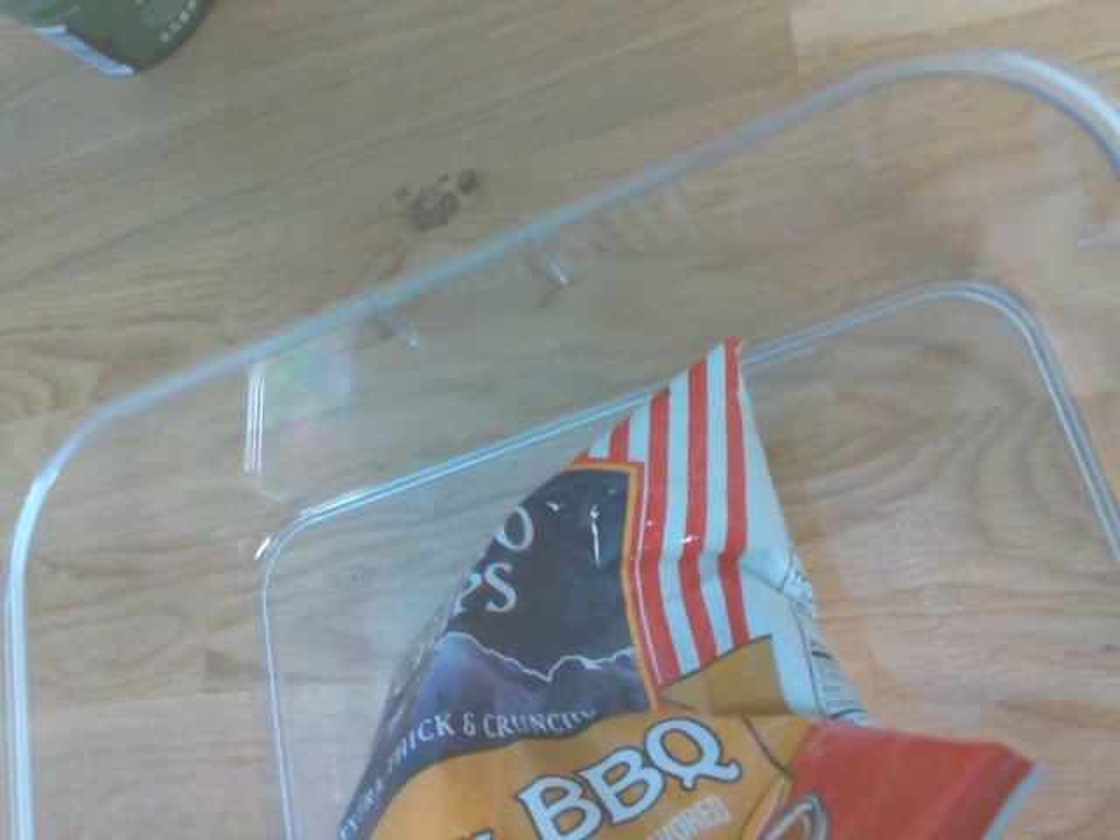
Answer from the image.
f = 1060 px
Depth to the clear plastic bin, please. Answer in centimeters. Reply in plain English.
From the lens, the clear plastic bin is about 32.9cm away.
